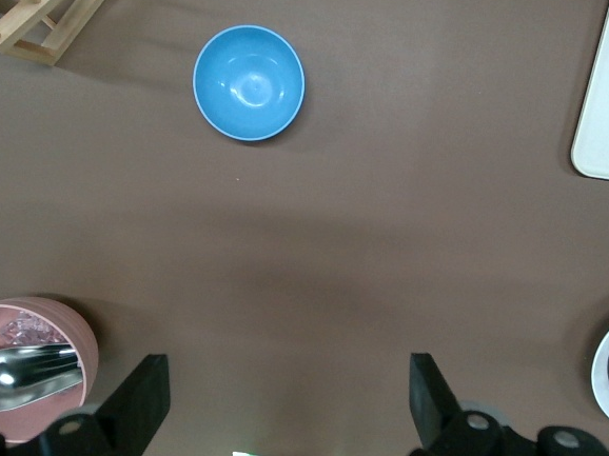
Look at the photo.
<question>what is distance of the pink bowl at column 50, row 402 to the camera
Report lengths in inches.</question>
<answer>22.8 inches</answer>
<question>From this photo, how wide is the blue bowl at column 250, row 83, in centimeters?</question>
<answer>13.6 centimeters</answer>
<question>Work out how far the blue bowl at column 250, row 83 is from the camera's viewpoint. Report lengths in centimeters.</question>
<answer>52.4 centimeters</answer>
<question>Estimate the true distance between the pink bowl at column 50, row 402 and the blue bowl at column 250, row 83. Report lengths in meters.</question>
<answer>0.533 meters</answer>
